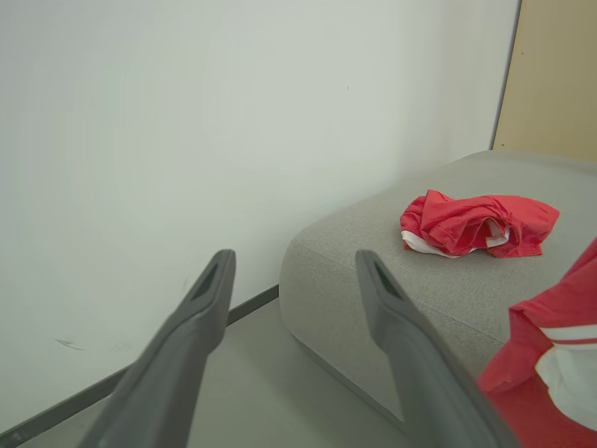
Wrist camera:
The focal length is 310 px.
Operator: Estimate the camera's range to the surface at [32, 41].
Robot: ~18.1 inches
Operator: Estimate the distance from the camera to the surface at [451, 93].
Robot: ~52.3 inches
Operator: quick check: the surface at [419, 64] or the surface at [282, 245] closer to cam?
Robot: the surface at [282, 245]
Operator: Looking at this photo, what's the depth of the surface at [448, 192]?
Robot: ~29.7 inches
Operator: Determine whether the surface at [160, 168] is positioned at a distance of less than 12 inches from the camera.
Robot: no
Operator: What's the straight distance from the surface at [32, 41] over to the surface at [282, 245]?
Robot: ~28.2 inches
